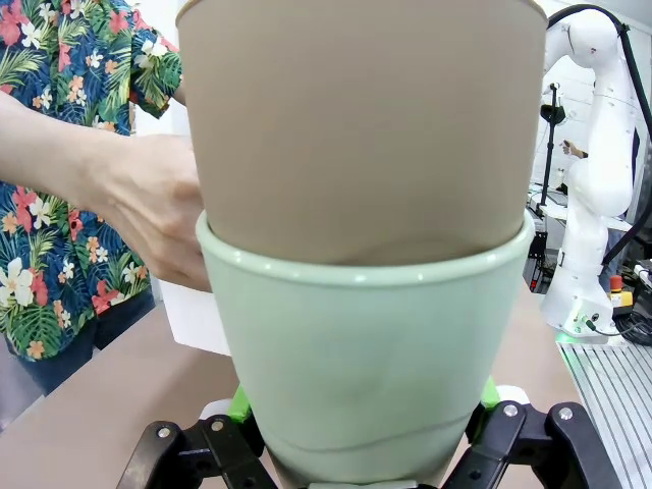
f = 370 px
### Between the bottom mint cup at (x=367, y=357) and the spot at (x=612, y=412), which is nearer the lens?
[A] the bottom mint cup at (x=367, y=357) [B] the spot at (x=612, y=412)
[A] the bottom mint cup at (x=367, y=357)

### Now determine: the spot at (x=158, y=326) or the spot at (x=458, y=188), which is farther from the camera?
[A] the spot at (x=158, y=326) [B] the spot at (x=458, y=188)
[A] the spot at (x=158, y=326)

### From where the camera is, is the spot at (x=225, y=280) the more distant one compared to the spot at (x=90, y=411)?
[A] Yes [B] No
[B] No

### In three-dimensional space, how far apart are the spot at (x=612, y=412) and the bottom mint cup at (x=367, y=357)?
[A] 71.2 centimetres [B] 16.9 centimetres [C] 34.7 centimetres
[A] 71.2 centimetres

